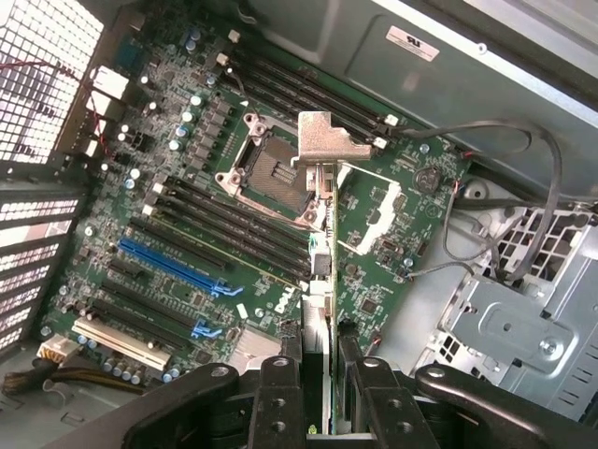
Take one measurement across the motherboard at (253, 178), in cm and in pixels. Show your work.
Physical size ~ 30.9 cm
Endpoints: (153, 378), (310, 65)
Apparent size = sqrt((310 - 153)**2 + (378 - 65)**2) = 350 px
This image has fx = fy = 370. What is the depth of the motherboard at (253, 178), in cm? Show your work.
Depth = focal length * physical size / apparent size = 370 * 30.9 / 350 = 32.7 cm
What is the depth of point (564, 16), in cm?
33.7
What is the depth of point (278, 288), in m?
0.329
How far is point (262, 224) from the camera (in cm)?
32.0
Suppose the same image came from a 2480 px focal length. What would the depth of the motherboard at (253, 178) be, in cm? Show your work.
Depth = focal length * physical size / apparent size = 2480 * 30.9 / 350 = 218.9 cm
